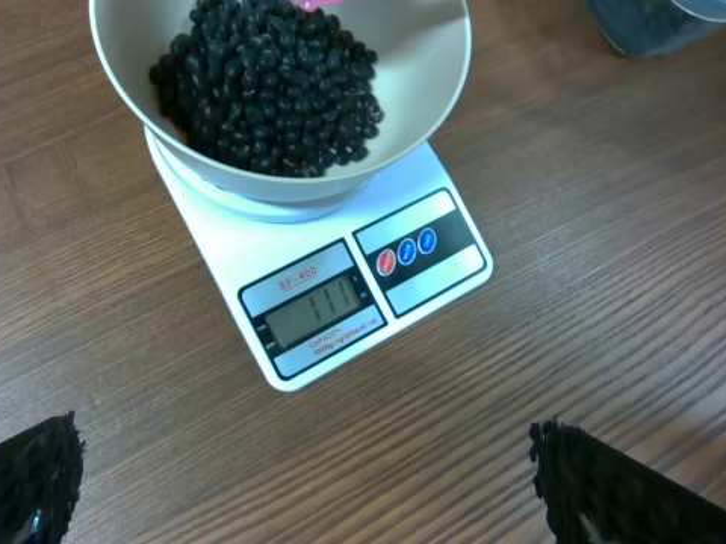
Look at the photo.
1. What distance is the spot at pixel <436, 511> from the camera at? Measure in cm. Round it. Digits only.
28
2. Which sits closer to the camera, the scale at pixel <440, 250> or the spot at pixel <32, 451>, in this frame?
spot at pixel <32, 451>
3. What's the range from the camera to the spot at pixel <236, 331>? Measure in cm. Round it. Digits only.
28
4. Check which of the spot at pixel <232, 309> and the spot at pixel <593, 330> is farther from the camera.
spot at pixel <593, 330>
